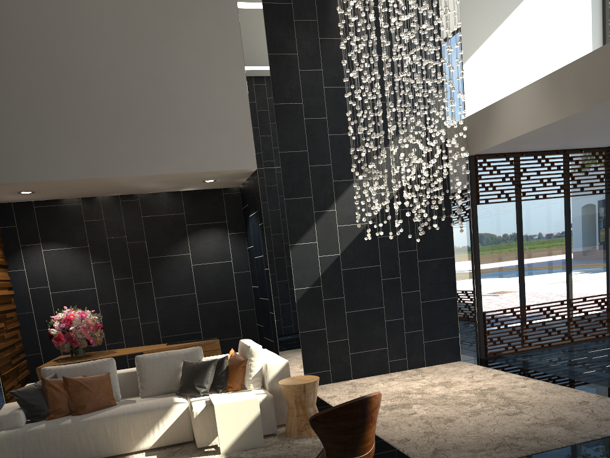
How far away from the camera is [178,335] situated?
767 cm

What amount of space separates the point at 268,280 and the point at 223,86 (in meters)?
2.31

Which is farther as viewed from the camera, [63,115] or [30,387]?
[63,115]

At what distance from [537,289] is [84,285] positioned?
21.2 ft

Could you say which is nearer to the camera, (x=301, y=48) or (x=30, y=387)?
(x=30, y=387)

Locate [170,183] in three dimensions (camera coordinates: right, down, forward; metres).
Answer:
(-1.71, -0.55, 7.24)

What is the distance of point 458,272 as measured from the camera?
757 cm

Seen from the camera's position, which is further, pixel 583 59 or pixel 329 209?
pixel 329 209

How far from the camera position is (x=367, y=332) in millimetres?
7111

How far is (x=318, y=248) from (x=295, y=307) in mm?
813

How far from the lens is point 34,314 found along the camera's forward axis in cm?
719

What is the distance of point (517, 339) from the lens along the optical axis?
7.74 metres

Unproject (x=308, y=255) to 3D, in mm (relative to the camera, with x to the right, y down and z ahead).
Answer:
(48, 336, 6984)

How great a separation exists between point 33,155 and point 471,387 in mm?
5479

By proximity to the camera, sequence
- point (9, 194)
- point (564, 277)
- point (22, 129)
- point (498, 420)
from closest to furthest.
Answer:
1. point (498, 420)
2. point (22, 129)
3. point (9, 194)
4. point (564, 277)

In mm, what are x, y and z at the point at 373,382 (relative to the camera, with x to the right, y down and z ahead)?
(885, 1937, 6672)

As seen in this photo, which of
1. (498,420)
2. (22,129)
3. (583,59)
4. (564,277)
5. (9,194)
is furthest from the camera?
(564,277)

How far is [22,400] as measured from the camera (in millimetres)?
4738

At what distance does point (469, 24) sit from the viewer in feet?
25.9

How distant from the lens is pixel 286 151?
7032 millimetres

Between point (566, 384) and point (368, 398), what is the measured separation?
4.13 m

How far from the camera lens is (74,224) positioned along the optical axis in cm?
747

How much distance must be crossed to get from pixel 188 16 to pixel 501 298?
5.38 m
